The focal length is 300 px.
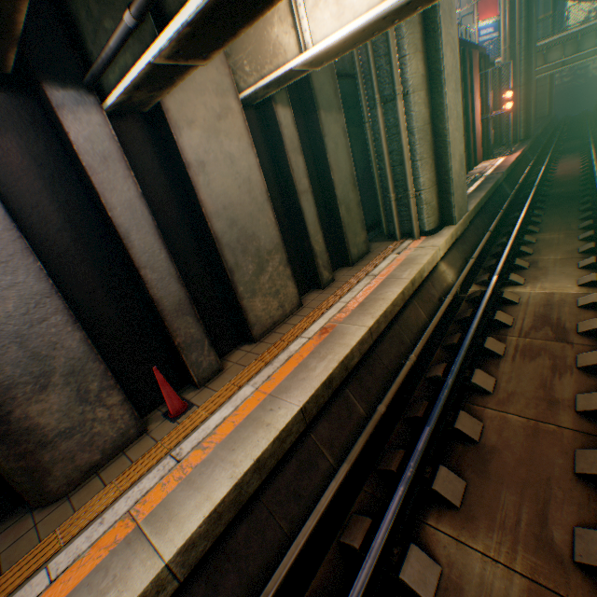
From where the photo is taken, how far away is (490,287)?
22.8 feet

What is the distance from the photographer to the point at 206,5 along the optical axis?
234 cm

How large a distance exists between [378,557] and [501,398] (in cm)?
306

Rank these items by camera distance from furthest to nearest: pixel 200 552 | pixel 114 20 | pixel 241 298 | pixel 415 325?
pixel 415 325 → pixel 241 298 → pixel 114 20 → pixel 200 552

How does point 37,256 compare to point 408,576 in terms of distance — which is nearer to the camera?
point 408,576

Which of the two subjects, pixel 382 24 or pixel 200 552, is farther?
pixel 382 24

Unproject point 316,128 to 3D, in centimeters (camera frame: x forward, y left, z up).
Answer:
(703, -43, 401)

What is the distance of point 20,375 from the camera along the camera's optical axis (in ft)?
10.8

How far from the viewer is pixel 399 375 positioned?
5.34 meters

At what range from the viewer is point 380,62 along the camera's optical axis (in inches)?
300

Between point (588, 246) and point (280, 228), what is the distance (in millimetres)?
8145

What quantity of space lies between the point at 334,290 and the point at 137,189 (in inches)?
177

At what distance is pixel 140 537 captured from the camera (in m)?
2.95

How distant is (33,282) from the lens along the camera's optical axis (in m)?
3.34

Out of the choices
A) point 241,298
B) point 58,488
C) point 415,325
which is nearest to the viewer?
point 58,488

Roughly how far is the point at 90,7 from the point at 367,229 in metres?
8.60

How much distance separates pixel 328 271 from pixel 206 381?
3949 mm

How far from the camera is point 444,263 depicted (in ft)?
26.9

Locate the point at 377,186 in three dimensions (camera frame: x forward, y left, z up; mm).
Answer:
(9586, -2531, 3610)

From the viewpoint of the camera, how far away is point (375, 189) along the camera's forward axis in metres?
9.69

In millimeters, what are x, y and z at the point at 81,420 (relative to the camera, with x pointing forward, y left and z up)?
(3754, 2727, -1531)

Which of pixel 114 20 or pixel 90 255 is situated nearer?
pixel 114 20

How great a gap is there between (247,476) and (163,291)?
109 inches
